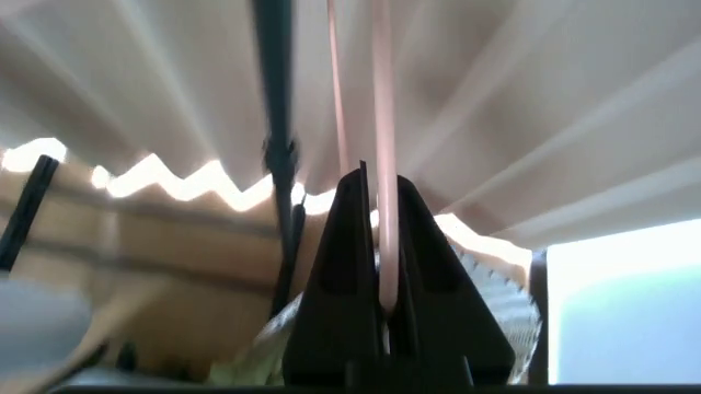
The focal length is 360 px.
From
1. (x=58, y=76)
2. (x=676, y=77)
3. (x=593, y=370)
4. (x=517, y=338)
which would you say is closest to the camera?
(x=676, y=77)

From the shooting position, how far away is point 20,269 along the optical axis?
96.2 centimetres

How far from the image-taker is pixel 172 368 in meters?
0.958

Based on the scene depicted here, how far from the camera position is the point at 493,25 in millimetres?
365

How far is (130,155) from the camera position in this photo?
0.947 metres

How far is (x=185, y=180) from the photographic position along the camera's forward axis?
1.053 meters

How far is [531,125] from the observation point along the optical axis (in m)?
0.539

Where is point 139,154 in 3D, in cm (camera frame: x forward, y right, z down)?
(94.8, -56.4, -12.0)

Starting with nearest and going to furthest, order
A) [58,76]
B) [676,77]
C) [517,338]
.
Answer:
[676,77] → [58,76] → [517,338]

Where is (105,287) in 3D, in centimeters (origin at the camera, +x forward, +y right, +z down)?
(98.2, -68.0, 24.5)

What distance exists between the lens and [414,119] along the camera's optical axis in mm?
564

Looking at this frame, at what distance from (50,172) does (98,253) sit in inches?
11.26

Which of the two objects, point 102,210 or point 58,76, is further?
point 102,210

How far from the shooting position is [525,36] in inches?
14.72

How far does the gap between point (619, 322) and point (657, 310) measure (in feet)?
0.335

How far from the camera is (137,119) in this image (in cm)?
72.1

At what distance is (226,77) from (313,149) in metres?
0.256

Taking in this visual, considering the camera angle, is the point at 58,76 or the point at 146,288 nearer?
the point at 58,76

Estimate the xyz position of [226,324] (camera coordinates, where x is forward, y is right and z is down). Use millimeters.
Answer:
(1003, -349, 354)

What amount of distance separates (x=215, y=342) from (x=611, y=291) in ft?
3.511

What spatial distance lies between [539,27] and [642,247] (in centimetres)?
77.9

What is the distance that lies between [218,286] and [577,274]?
1.043m

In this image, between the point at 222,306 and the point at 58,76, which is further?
the point at 222,306
